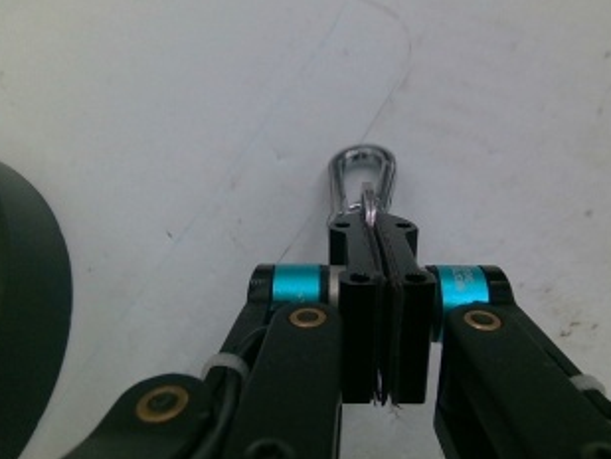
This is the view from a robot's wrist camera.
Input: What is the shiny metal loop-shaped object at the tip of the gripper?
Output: It is a metal snap clip, like a small carabiner.
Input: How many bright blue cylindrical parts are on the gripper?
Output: Two.
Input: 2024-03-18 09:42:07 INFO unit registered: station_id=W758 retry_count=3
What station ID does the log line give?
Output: The station ID is W758.
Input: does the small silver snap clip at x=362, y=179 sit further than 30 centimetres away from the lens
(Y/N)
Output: N.
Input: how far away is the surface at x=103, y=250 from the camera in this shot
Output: The camera is 15.5 centimetres from the surface at x=103, y=250.
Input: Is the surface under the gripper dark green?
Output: No, the surface is a pale white or light grey.
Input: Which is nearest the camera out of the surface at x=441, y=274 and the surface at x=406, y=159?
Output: The closer one is the surface at x=441, y=274.
